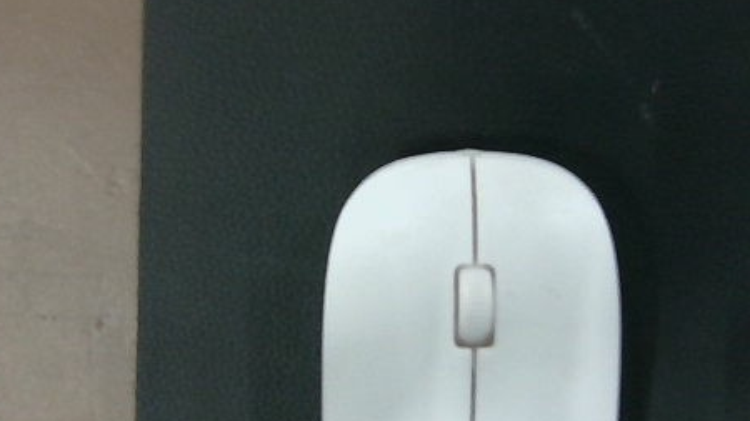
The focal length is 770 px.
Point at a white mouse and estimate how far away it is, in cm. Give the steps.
Pixel: (474, 290)
Edge pixels: (322, 382), (619, 382)
Size in the image = 619 − 322 = 297 px
Physical size ≈ 6.0 cm
Depth = focal length × physical size ÷ size in the image = 770 × 6.0 ÷ 297 = 15.6 cm
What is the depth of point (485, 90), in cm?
16.2
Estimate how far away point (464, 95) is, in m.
0.16
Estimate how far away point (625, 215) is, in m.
0.17
